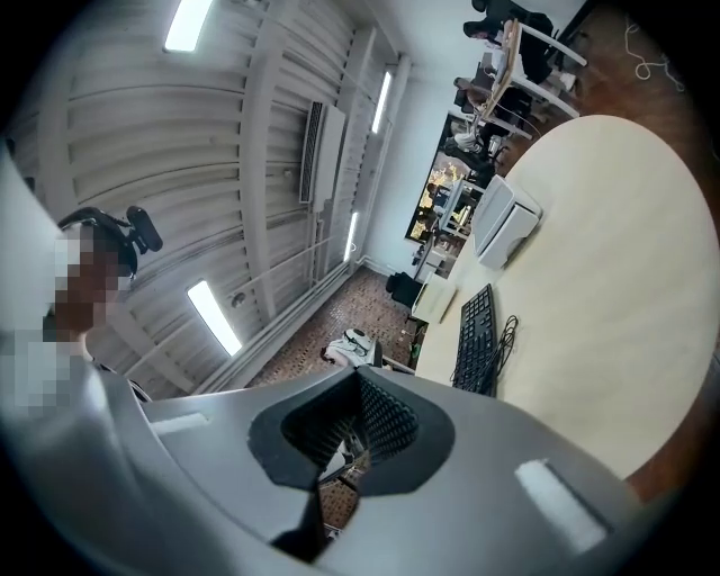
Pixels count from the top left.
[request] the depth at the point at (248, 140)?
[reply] approximately 1.2 meters
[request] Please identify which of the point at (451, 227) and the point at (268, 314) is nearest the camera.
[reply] the point at (268, 314)
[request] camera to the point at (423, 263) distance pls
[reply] approximately 3.0 meters
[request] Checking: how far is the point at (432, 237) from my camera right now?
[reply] approximately 3.1 meters
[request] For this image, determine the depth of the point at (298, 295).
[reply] approximately 3.7 meters
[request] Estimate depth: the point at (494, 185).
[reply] approximately 0.4 meters
